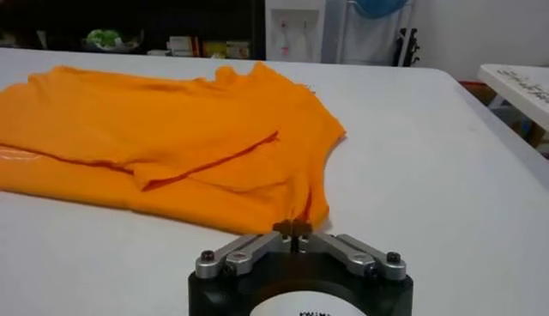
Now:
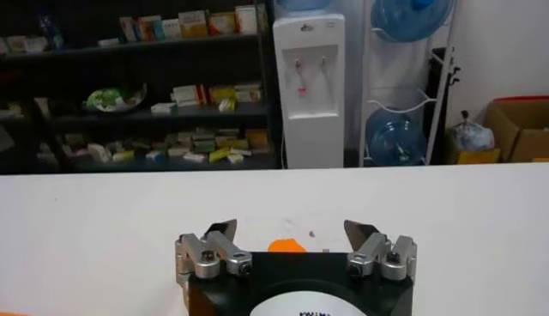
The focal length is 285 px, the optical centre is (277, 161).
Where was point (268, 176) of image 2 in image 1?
[247, 62]
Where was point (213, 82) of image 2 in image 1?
[207, 37]
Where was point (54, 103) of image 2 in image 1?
[53, 37]
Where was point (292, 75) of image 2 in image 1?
[277, 33]
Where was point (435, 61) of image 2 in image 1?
[401, 40]
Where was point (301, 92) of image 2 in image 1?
[284, 50]
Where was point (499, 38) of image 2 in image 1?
[456, 27]
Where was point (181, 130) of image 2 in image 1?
hidden
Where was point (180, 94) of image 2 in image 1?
[175, 43]
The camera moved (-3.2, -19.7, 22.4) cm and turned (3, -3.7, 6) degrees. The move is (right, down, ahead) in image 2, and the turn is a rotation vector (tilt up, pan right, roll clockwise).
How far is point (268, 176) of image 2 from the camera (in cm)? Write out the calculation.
In image 1: (247, 62)
Lens distortion: small
Without the rotation = (247, 62) rotated by (-3, 3.7, -6) degrees = (257, 82)
Parallax in y = 82 - 176 = -94 px
Pixels from centre = 82 - 161 = -79 px
Depth = (focal length * move down - pixels from centre * move ahead) / parallax = (285 * (-19.7) - (-79) * 22.4) / (-94) = (-5614.5 - (-1769.6)) / (-94) = -3844.9 / (-94) = 40.9 cm
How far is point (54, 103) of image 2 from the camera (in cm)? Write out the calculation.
In image 1: (53, 37)
Lens distortion: small
Without the rotation = (53, 37) rotated by (-3, 3.7, -6) degrees = (75, 81)
Parallax in y = 81 - 103 = -22 px
Pixels from centre = 81 - 161 = -80 px
Depth = (focal length * move down - pixels from centre * move ahead) / parallax = (285 * (-19.7) - (-80) * 22.4) / (-22) = (-5614.5 - (-1792)) / (-22) = -3822.5 / (-22) = 173.8 cm
